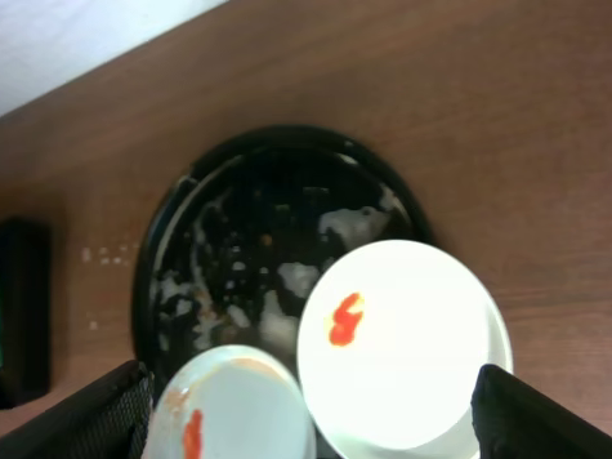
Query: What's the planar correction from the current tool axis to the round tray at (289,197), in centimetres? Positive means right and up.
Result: [-2.4, -8.1]
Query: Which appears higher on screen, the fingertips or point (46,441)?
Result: The fingertips.
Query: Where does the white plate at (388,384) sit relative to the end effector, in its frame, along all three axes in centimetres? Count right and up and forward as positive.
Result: [6.6, -19.5, 19.7]
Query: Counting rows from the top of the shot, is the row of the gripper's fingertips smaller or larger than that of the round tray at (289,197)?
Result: Larger.
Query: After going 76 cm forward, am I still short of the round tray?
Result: No.
